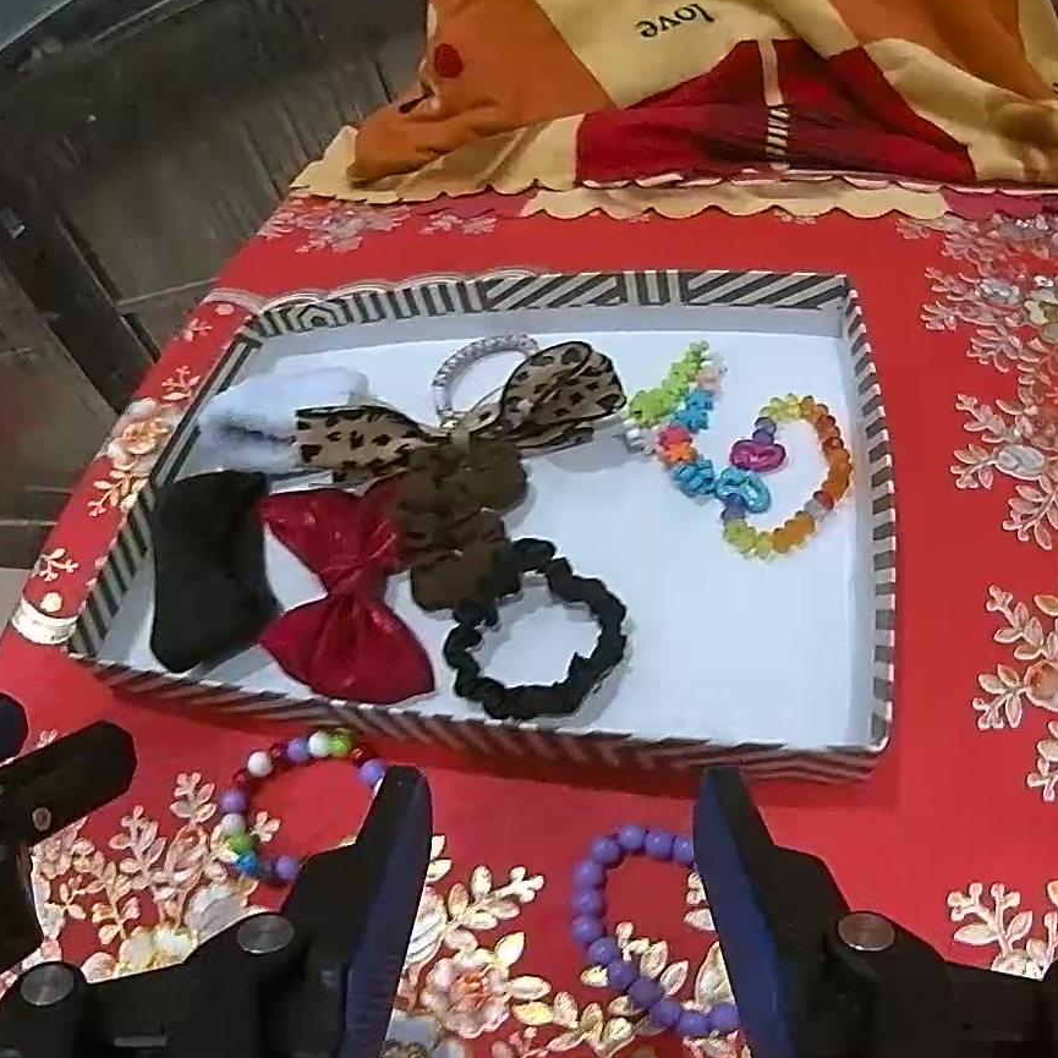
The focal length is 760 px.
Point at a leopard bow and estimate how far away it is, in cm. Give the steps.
Pixel: (559, 389)
Opposite edges: (301, 462), (617, 380)
Size in the image = √((617 - 301)² + (462 - 380)²) = 326 px
Real size ≈ 13.5 cm
Depth = focal length · real size / size in the image = 760 · 13.5 / 326 = 31.5 cm
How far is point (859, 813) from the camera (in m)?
0.223
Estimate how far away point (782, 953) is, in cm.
7.8
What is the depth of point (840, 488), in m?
0.278
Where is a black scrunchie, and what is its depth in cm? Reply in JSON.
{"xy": [532, 554], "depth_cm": 27.2}
